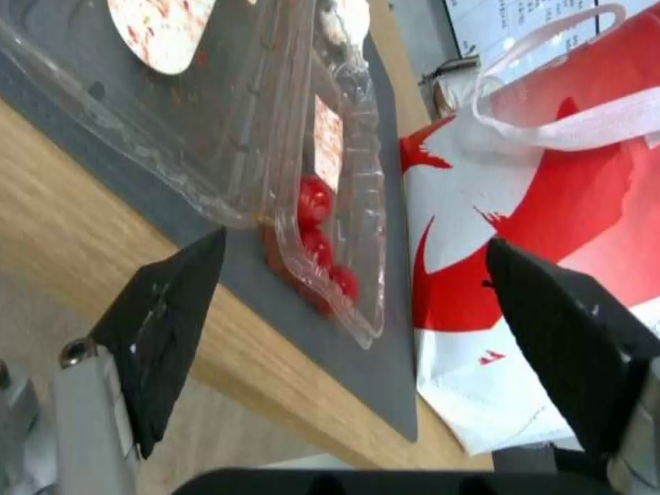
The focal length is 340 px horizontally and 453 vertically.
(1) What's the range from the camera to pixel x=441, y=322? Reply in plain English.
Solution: The estimated depth of pixel x=441, y=322 from the camera is 33.2 centimetres.
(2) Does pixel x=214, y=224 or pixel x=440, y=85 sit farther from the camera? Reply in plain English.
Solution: Seen from the camera, of pixel x=214, y=224 and pixel x=440, y=85 the further one is pixel x=440, y=85.
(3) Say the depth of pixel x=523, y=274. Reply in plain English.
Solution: The depth at pixel x=523, y=274 is 10.3 centimetres.
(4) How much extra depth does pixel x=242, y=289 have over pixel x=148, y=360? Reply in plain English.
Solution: The camera's distance to pixel x=242, y=289 is greater than its distance to pixel x=148, y=360 by 8.1 centimetres.
